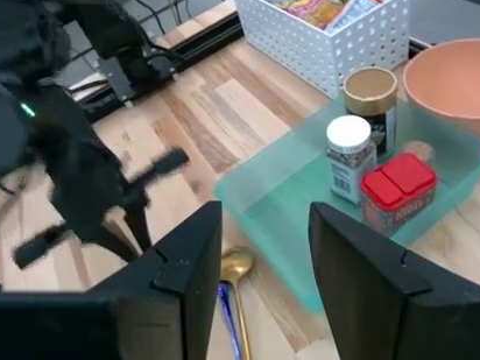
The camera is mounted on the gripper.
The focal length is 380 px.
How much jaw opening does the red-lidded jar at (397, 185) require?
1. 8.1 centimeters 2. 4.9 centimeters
1. 8.1 centimeters
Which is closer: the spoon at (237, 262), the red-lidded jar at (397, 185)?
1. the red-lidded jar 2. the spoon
1. the red-lidded jar
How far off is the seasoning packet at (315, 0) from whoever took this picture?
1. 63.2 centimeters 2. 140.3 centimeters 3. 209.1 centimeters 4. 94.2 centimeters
1. 63.2 centimeters
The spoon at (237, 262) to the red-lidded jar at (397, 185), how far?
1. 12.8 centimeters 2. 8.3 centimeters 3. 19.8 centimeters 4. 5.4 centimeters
3. 19.8 centimeters
